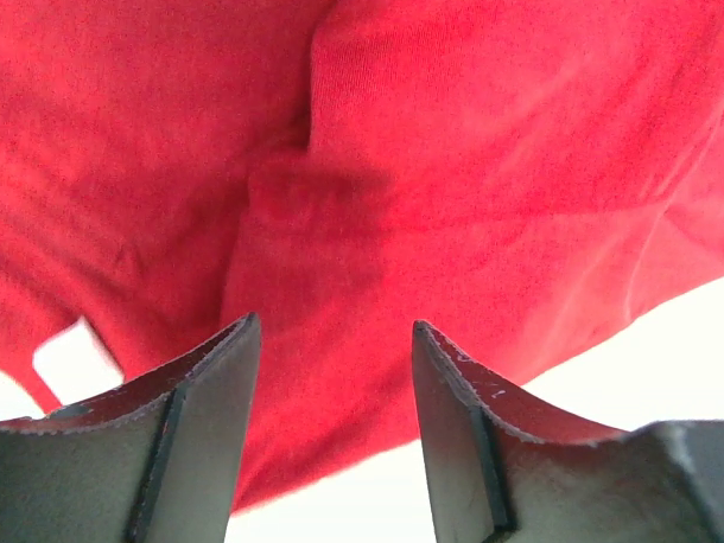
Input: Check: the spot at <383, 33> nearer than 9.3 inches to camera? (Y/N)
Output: Y
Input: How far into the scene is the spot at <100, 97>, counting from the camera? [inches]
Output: I'd estimate 5 inches.
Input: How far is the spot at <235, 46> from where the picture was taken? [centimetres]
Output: 13 centimetres from the camera.
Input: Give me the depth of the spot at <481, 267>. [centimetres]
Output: 20 centimetres, roughly.
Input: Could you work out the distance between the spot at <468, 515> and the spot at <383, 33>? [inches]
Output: ~5 inches
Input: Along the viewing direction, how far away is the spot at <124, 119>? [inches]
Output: That's 5 inches.
